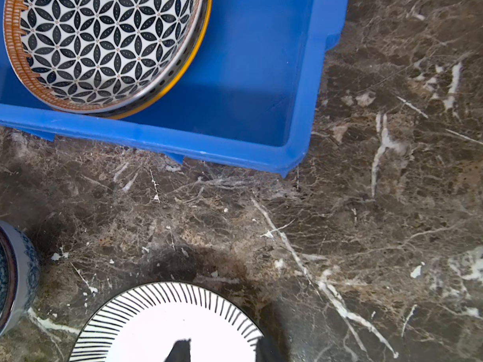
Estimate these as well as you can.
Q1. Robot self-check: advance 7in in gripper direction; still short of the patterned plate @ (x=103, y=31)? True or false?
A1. True.

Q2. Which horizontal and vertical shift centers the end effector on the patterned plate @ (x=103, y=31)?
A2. Left by 4.7in, then up by 4.3in.

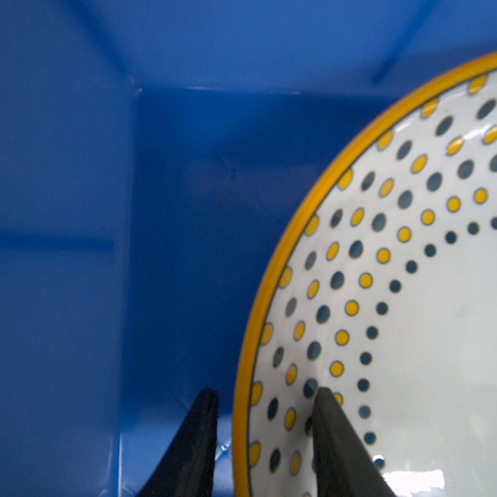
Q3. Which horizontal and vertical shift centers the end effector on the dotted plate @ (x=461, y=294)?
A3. Right by 2.9in, then up by 1.1in.

